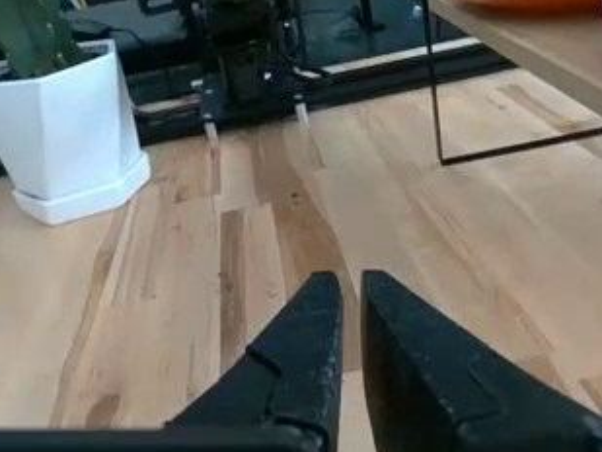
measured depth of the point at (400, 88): 745 mm.
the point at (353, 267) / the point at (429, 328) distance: 353 mm.
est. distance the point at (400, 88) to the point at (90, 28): 601 mm.
